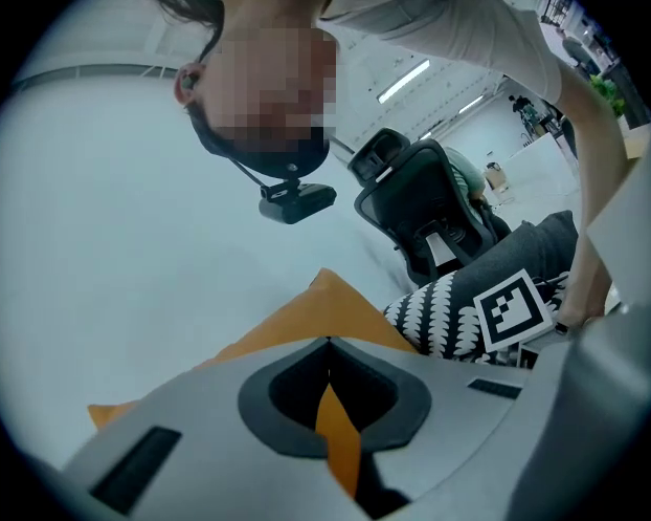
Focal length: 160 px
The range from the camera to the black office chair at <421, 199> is 0.611m.
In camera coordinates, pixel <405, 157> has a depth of 0.533m.
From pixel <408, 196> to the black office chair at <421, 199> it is 0.058m.
